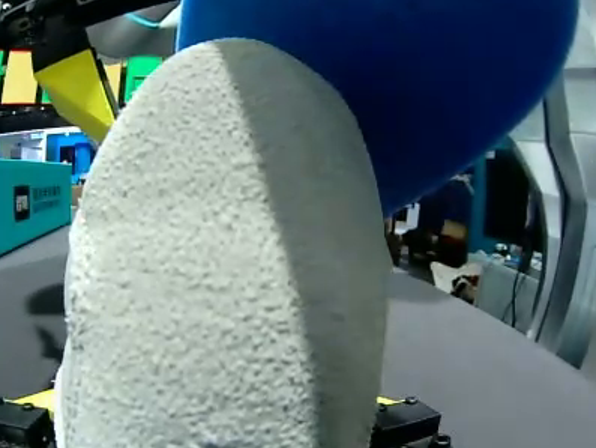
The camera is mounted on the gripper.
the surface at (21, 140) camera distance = 356.8 centimeters
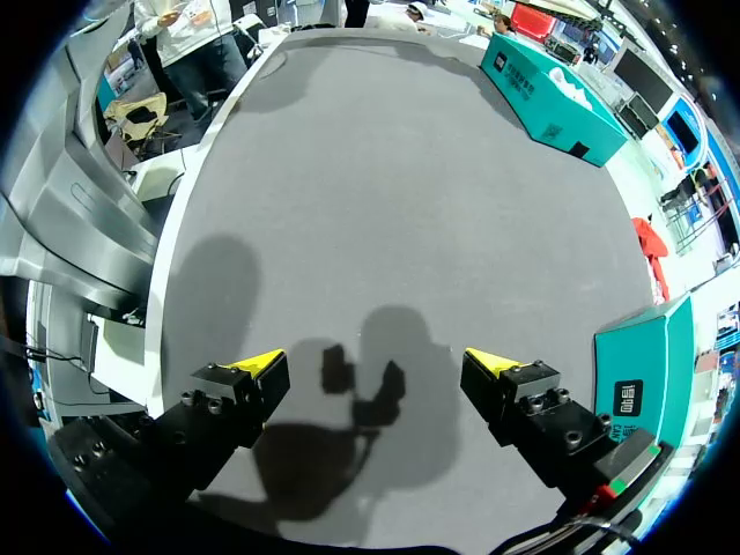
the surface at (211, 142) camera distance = 33.1 centimeters
